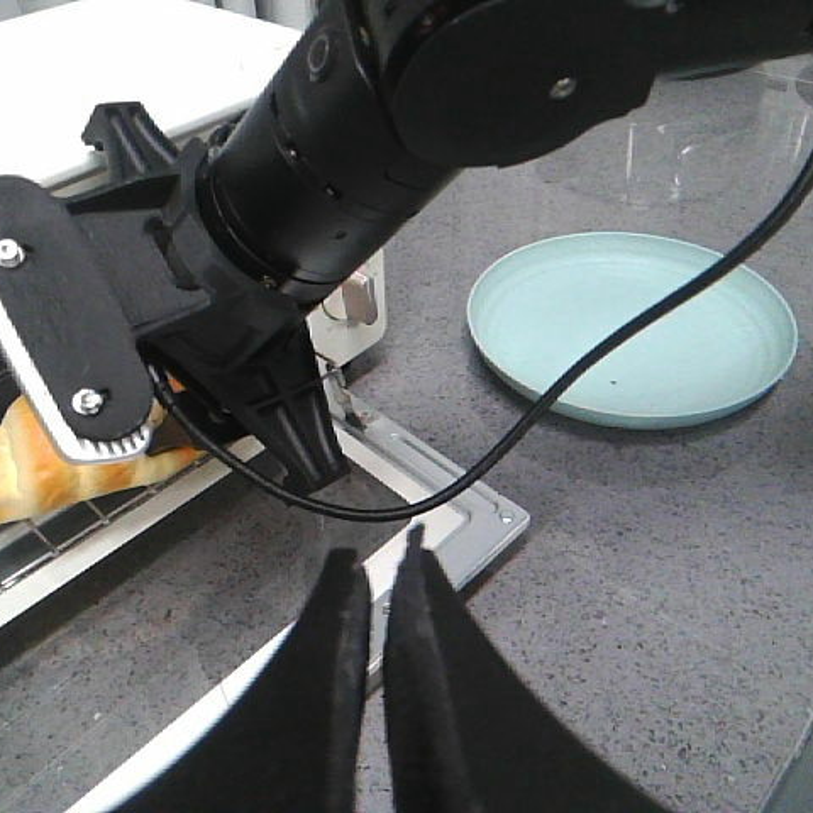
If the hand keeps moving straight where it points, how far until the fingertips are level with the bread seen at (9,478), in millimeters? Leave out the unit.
213
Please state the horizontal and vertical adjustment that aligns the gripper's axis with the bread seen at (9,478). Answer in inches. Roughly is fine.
left by 6 and down by 4
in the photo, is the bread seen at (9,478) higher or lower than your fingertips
higher
